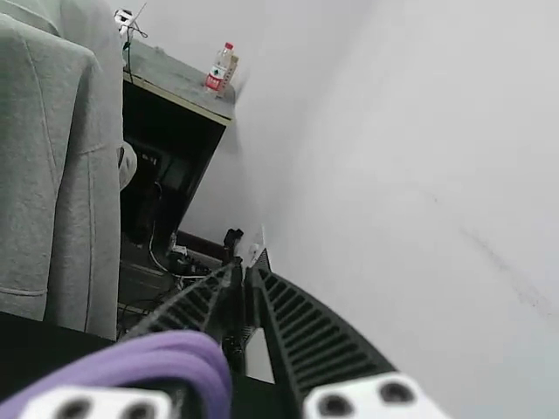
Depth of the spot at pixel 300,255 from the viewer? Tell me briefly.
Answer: 102.5 centimetres from the camera.
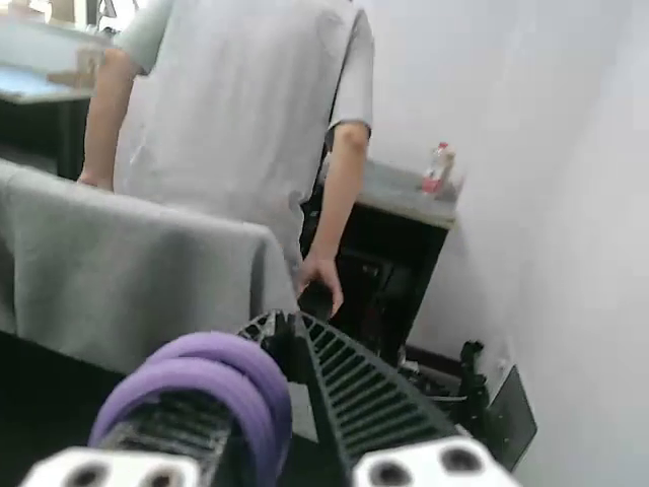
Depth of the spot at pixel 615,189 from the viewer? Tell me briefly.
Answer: 111.8 centimetres from the camera.
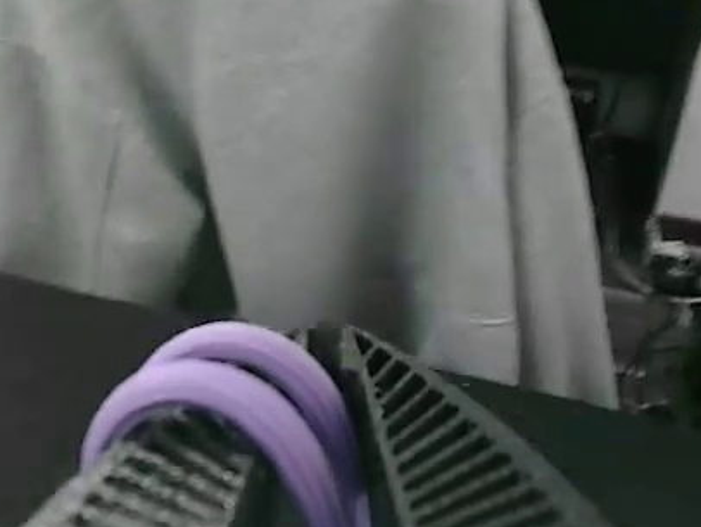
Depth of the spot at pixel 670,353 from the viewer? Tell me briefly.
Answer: 148.7 centimetres from the camera.
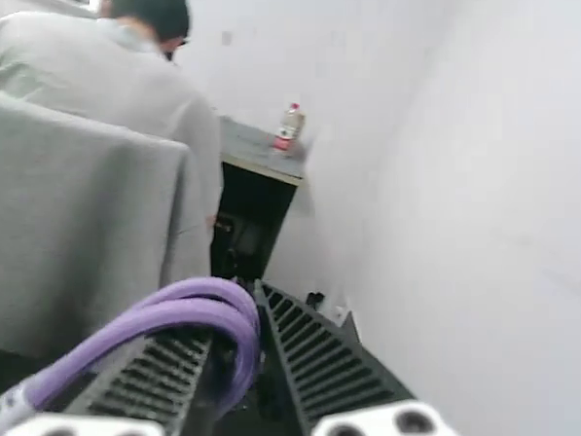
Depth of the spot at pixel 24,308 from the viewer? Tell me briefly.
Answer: 59.0 centimetres from the camera.
